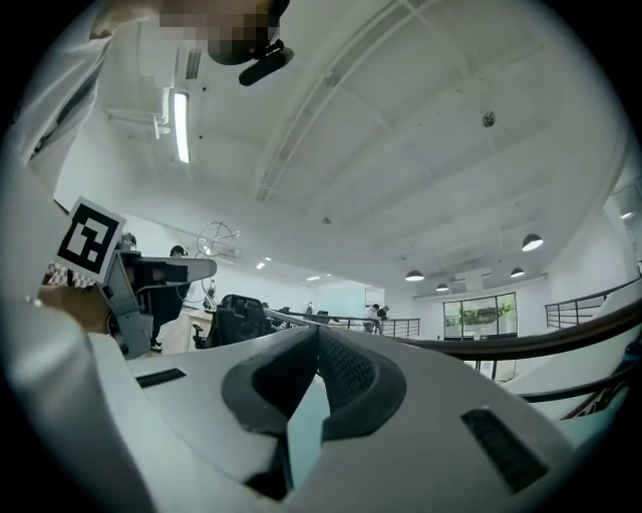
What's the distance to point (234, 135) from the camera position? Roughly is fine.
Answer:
Roughly 1.9 metres.
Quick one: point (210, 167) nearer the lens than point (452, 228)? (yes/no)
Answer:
Yes.
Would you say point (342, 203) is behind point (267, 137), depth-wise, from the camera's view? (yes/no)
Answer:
Yes.
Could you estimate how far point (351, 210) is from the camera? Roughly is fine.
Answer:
Roughly 3.4 metres.
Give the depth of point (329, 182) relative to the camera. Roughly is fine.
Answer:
Roughly 2.8 metres.
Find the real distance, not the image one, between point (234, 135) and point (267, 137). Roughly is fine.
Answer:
Roughly 0.6 metres.
